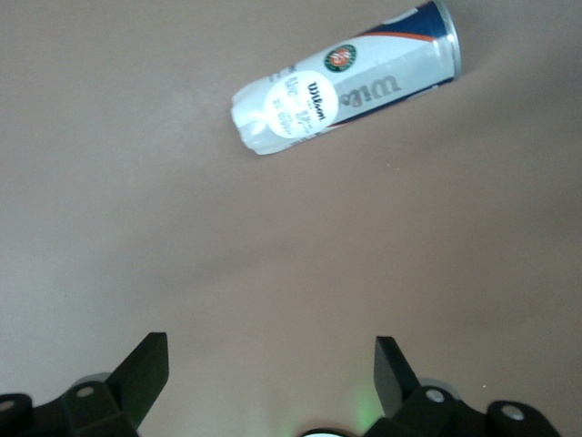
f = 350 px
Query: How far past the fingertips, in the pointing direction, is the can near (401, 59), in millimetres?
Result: roughly 153 mm
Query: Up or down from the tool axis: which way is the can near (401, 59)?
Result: up
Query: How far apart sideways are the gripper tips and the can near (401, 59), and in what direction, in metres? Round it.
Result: 0.10 m right
